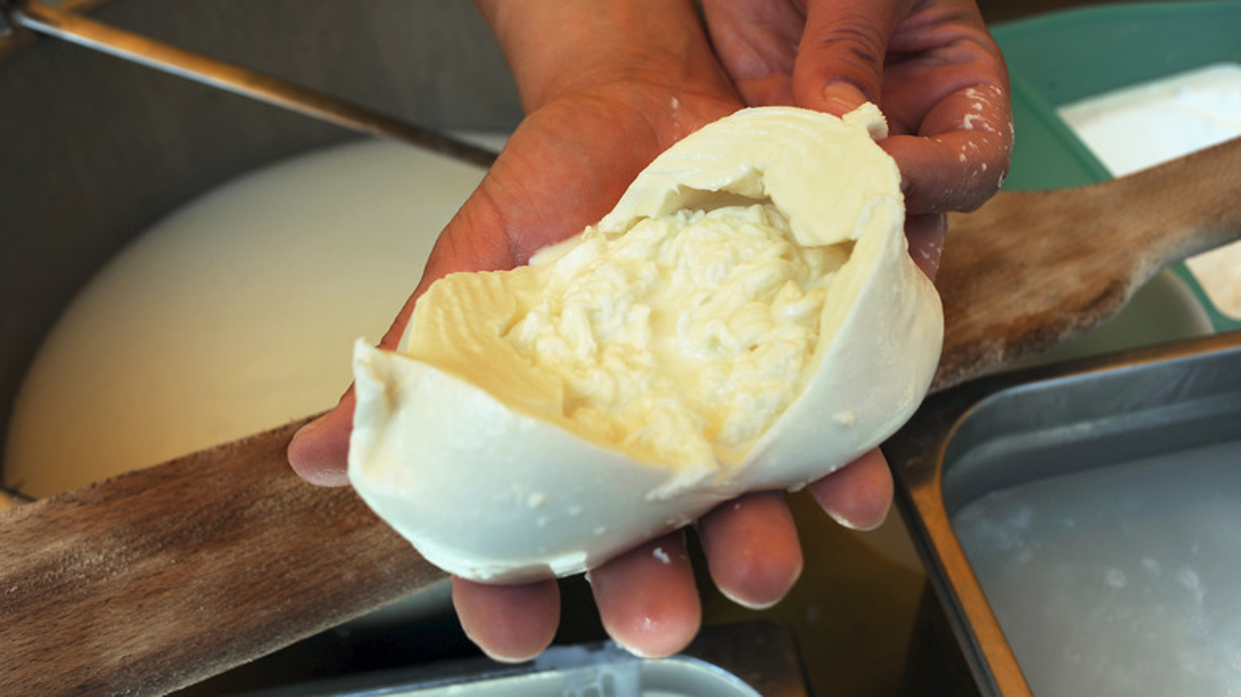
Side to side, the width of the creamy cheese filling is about 6.9 centimeters.
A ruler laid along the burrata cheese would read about 13.1 centimeters.
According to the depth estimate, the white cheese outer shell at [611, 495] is 22.0 centimeters from the camera.
